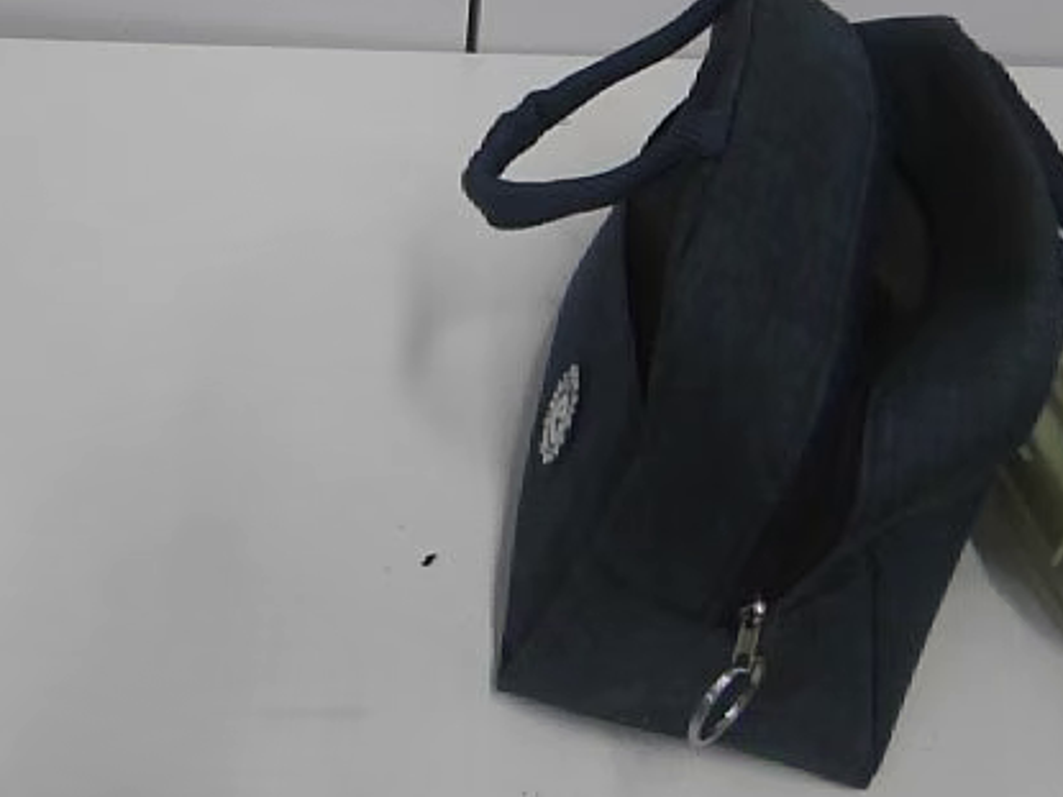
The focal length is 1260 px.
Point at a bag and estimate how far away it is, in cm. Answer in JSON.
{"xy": [820, 306], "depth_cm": 32.4}
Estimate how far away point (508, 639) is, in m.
0.406
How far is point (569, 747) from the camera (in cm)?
41.1
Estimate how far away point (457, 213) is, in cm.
62.5
